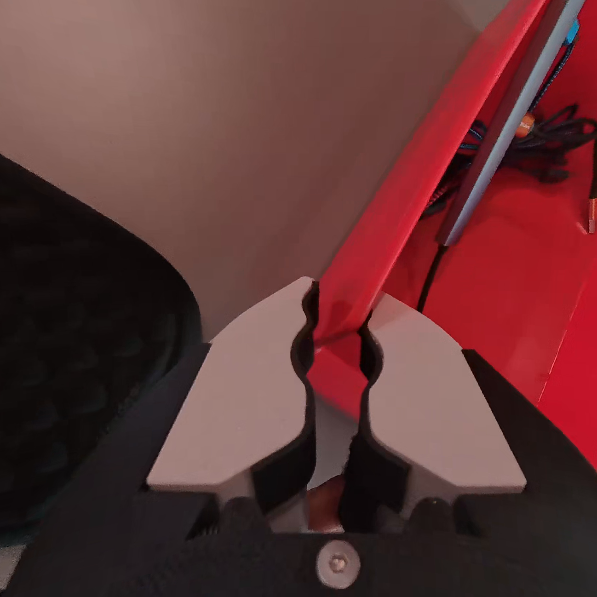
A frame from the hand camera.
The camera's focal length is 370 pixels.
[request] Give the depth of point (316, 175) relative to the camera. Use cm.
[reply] 21.0cm
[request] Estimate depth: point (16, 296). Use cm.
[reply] 14.6cm
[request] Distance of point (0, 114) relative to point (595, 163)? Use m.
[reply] 0.353m
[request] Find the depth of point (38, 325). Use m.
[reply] 0.147m
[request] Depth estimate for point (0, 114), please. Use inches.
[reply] 6.5in
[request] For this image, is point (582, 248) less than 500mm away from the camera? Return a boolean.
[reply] true
